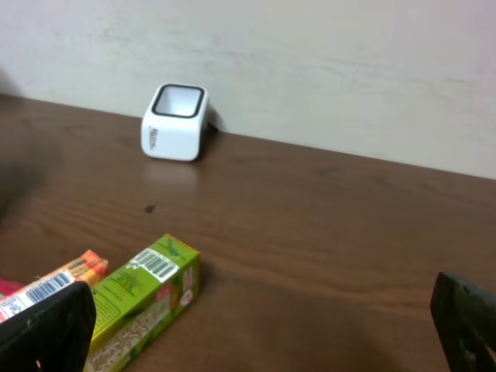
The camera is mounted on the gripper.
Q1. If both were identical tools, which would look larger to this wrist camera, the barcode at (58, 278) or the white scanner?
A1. the barcode

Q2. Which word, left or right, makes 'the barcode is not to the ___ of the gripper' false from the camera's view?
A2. left

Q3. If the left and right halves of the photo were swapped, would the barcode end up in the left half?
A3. no

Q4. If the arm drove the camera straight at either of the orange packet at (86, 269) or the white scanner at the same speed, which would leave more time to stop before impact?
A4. the white scanner

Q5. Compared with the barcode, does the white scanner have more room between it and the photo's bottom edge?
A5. yes

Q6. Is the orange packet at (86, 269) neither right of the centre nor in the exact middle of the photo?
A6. yes

